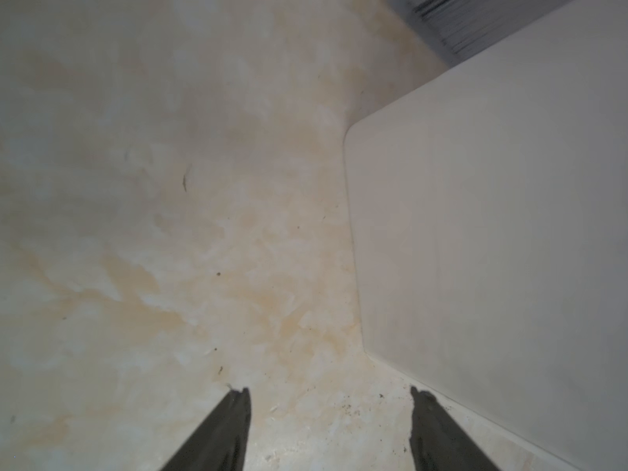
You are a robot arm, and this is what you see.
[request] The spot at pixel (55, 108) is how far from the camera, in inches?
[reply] Approx. 5.1 in
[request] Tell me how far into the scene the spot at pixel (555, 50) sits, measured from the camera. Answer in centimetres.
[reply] Approx. 10.6 cm
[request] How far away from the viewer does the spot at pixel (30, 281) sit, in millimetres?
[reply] Approx. 122 mm
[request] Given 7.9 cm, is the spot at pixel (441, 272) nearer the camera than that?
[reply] No
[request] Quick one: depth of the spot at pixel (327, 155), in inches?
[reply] Approx. 8.1 in
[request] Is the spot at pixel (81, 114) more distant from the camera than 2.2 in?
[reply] Yes
